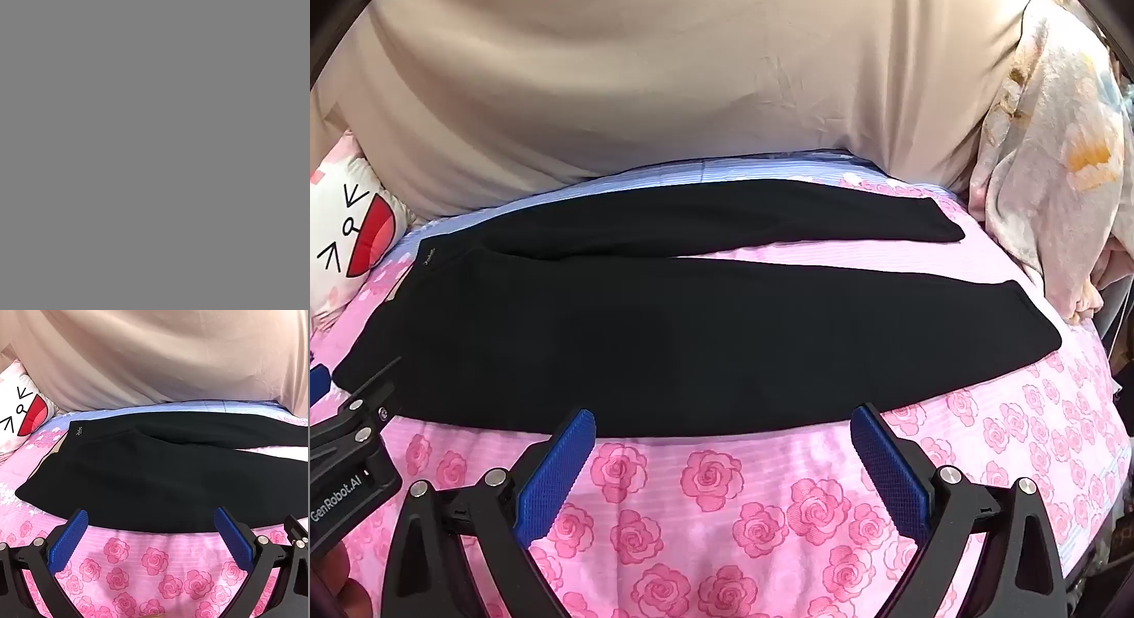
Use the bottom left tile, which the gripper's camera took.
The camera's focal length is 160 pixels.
| sensor-to-pixel (229, 563) distance | 16.2 cm. |
| distance from the pink rose-print bedspread near (151, 563) to the beige sheet near (151, 362) | 47.7 cm. |
| camera-to-pink rose-print bedspread near (151, 563) distance | 17.7 cm. |
| greater camera distance (pixel (188, 384), the beige sheet near (151, 362)) | Pixel (188, 384). |
| more distant of pixel (197, 362) / pixel (116, 591) | Pixel (197, 362). |
| pixel (258, 505) observed depth | 21.7 cm. |
| pixel (201, 415) range from camera | 43.1 cm. |
| lens-to-pixel (63, 382) distance | 46.2 cm. |
